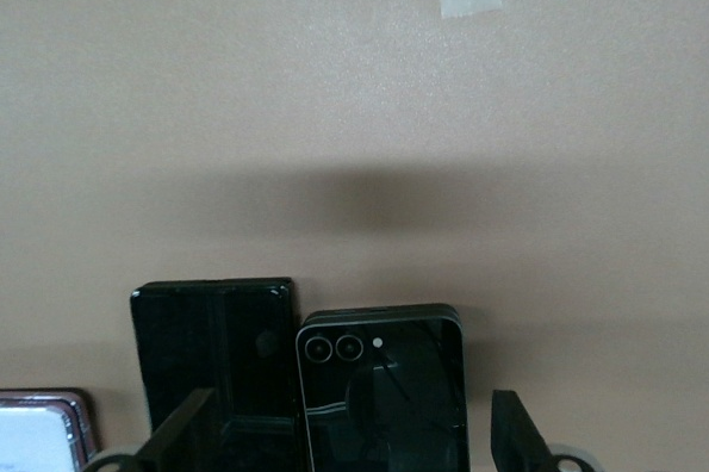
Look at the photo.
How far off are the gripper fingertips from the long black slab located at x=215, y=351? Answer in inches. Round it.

3 inches away.

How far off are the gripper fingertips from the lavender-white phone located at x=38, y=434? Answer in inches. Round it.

6 inches away.

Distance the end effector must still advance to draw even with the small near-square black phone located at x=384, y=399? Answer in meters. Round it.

0.04 meters ahead.

